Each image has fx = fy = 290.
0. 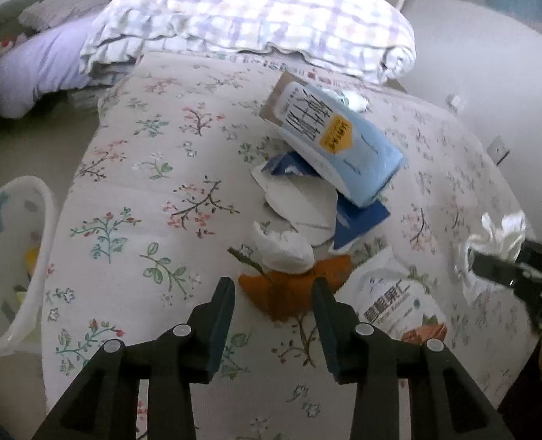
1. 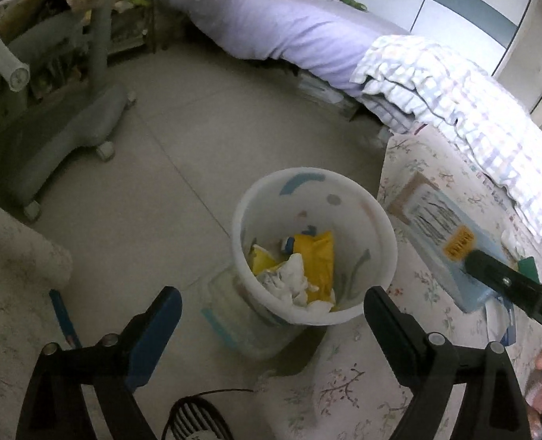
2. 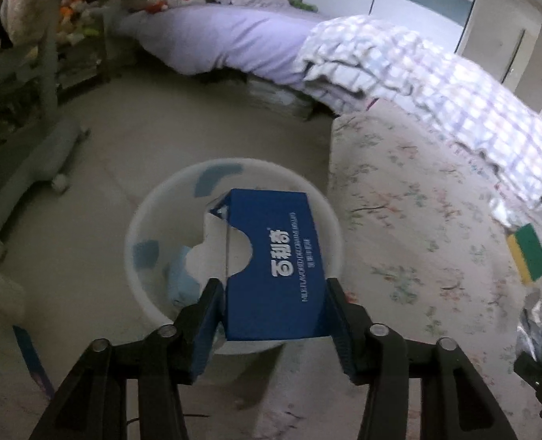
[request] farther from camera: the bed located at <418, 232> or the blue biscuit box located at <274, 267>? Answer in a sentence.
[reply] The bed is further.
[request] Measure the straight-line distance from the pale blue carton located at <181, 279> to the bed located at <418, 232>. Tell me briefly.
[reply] approx 23.2 cm
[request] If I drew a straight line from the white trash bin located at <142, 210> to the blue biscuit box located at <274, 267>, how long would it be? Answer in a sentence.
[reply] It comes to 15.4 cm.
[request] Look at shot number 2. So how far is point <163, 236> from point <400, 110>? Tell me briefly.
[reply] Best guess: 45.0 cm.
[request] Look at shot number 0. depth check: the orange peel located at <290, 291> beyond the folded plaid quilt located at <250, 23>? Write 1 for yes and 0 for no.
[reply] 0
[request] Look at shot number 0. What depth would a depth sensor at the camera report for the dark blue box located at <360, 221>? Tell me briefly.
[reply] Maybe 16.6 cm.
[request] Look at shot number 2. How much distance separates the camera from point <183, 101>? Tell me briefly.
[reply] 89.4 cm or so.
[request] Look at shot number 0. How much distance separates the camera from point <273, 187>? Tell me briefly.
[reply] Estimated at 19.9 cm.
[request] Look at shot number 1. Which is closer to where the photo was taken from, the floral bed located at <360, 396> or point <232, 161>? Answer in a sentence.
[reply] The nearer one is the floral bed located at <360, 396>.
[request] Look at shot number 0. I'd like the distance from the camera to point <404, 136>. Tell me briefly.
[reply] 31.3 cm.
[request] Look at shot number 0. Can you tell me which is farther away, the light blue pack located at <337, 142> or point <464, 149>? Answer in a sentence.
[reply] Point <464, 149> sits farther back.
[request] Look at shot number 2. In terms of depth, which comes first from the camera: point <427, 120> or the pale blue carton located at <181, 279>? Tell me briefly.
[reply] Going with the pale blue carton located at <181, 279>.
